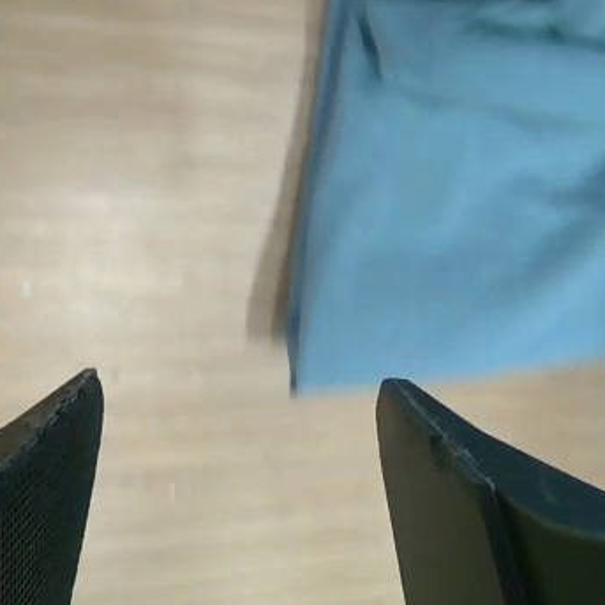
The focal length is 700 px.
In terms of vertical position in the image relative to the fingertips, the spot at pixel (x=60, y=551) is further down.
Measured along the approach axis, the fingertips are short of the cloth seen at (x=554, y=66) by 0.179 m.
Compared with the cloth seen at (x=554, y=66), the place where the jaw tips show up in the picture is lower.
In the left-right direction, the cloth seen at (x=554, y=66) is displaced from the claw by 0.128 m to the right.
